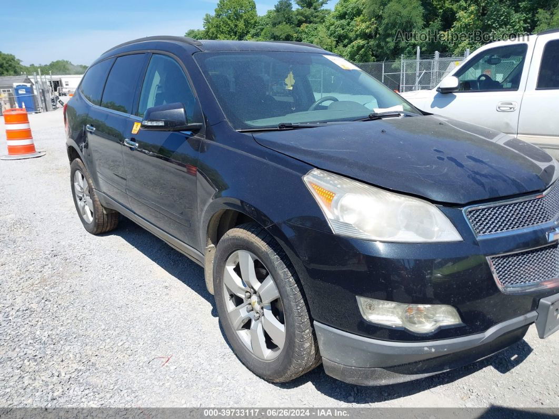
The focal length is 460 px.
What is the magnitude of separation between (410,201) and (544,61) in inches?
185

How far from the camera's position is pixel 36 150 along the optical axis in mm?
11156

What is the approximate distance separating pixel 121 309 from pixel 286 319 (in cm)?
172

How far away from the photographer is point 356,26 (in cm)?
3891

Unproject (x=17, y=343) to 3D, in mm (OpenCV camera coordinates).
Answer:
(-1736, 885, 3023)

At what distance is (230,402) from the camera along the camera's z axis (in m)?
2.45

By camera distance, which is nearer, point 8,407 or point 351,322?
point 351,322

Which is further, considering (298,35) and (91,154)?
(298,35)

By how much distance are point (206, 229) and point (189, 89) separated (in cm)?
100

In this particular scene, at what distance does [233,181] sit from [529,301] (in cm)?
158

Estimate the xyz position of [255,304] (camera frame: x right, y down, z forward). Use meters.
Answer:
(-0.14, 0.54, 2.57)

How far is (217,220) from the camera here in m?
2.81

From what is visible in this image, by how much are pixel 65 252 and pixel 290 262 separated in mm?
3238

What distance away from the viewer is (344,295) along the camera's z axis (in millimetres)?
2018

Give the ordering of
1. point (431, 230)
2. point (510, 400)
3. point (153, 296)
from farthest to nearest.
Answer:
point (153, 296), point (510, 400), point (431, 230)

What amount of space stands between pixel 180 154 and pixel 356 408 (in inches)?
73.7

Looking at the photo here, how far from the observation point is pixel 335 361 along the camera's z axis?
214cm

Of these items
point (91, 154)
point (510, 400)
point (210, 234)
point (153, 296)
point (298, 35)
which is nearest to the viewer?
point (510, 400)

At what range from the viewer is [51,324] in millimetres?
3246

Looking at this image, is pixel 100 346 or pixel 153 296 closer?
pixel 100 346

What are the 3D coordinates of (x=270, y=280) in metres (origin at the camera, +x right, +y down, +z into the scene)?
(-0.05, 0.37, 2.38)

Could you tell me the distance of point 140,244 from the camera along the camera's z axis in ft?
15.9

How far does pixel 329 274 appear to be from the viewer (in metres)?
2.04
